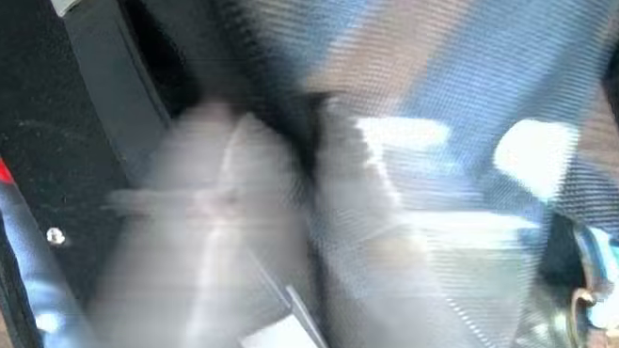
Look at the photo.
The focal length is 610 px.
(1) From where this photo was taken, how far away is the case near <20, 61>?
Solution: 24.2 cm
(2) how far between the surface at <8, 8> and the surface at <109, 118>
Solution: 7.7 cm
(3) Find the distance between the surface at <166, 87> and the surface at <53, 7>.
Solution: 6.3 cm
(4) How distant is the surface at <1, 78> from the case near <20, 61>?
Solution: 1.3 cm
(5) What is the depth value of the surface at <1, 78>?
Solution: 24.6 cm
(6) What's the depth to the surface at <213, 82>?
Solution: 21.8 cm
(7) From this vantage point, how far off is the surface at <109, 118>?
Solution: 21.2 cm
